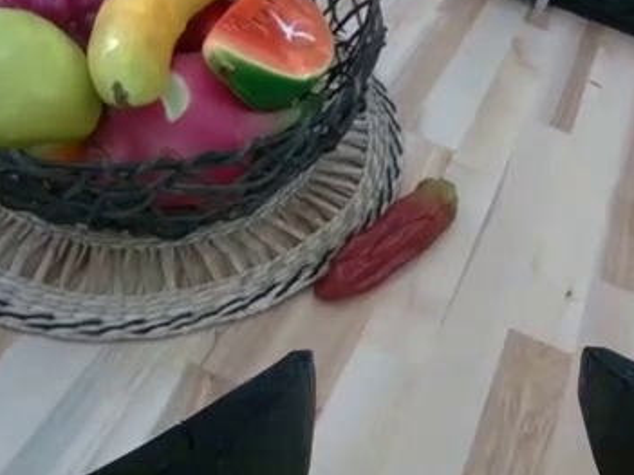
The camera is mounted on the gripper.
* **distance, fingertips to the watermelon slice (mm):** 292
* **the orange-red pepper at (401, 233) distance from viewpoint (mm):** 401
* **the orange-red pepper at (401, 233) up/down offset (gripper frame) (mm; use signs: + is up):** -55
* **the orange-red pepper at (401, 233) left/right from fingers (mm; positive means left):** 6
